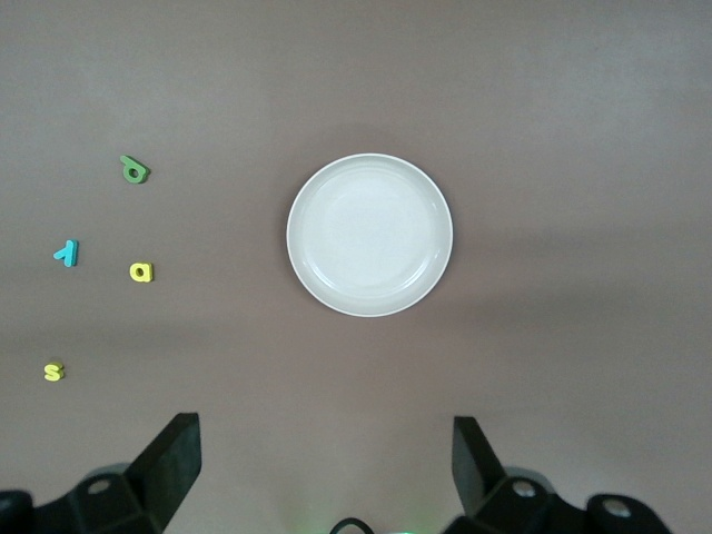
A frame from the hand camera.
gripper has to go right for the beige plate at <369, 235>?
Yes

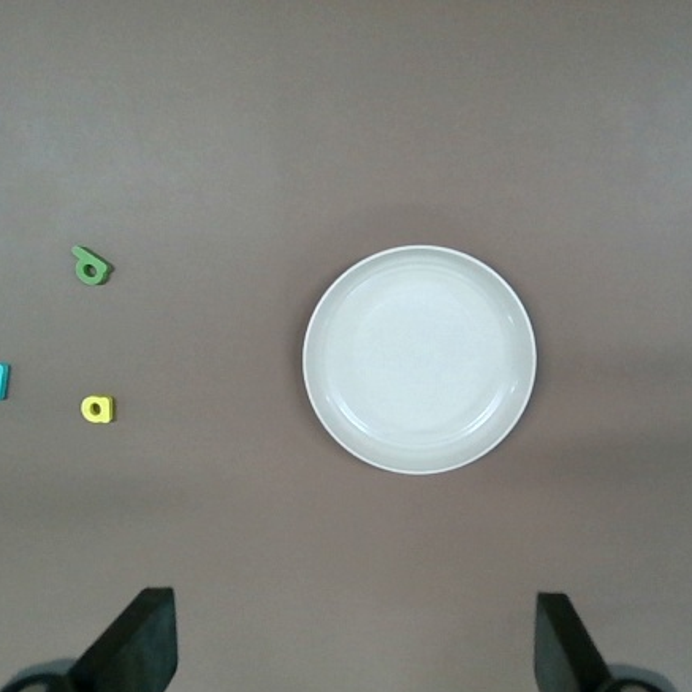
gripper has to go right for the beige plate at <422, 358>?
Yes

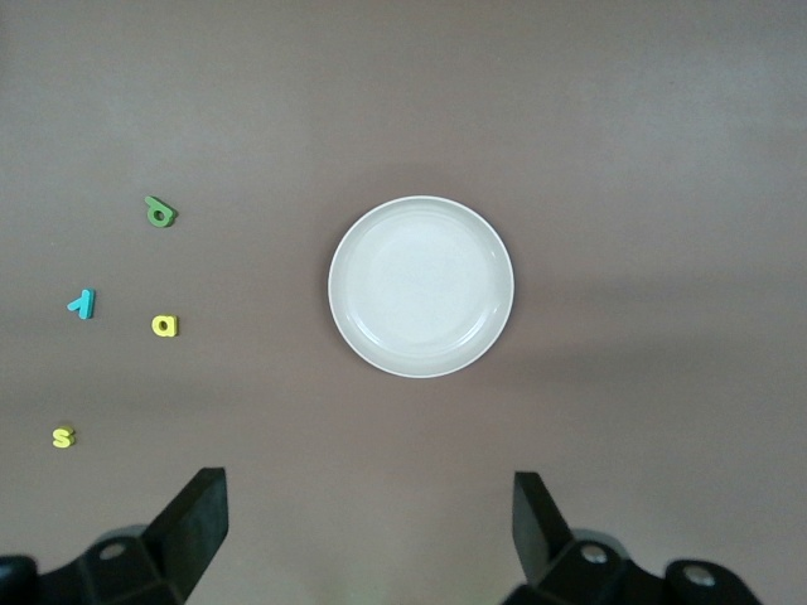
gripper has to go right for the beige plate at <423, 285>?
Yes

